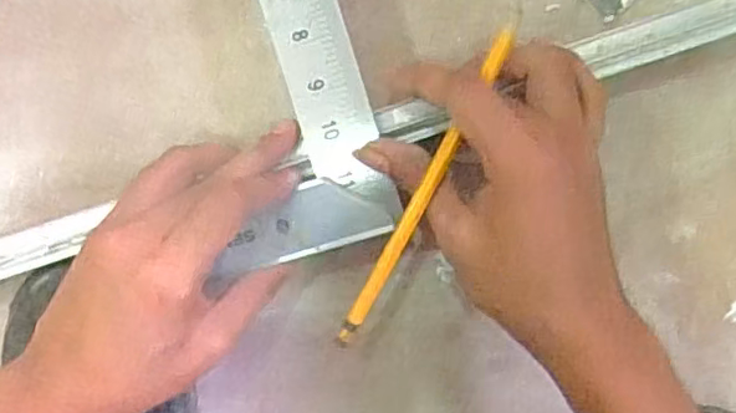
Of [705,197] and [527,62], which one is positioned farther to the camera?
[705,197]

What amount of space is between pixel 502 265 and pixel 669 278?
0.159 m

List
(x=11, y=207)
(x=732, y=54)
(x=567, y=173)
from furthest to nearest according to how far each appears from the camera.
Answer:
(x=11, y=207) → (x=732, y=54) → (x=567, y=173)

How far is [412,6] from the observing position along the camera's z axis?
15.57 inches

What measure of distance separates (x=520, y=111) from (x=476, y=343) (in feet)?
0.561

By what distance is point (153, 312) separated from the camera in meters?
0.307

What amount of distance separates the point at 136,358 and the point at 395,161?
0.485 feet

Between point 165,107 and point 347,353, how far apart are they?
7.07 inches

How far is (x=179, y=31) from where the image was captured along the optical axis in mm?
403

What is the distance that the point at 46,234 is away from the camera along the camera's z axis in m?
0.390

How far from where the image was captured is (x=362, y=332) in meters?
0.428

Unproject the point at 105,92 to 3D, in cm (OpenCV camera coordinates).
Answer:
(-15.0, -6.5, 41.0)

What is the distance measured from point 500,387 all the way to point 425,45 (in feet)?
0.676

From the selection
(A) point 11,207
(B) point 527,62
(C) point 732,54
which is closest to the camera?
(B) point 527,62

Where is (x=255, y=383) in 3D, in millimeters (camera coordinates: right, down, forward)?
(-69, 108, 438)

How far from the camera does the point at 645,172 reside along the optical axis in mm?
406

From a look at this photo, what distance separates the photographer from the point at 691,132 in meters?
0.397

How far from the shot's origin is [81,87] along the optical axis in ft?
1.343

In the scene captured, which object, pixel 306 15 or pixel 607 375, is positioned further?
pixel 306 15

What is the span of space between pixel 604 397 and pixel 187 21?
11.43 inches

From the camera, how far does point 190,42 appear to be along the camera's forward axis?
0.404 meters

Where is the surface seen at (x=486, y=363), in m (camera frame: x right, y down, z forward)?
(0.071, 0.094, 0.427)
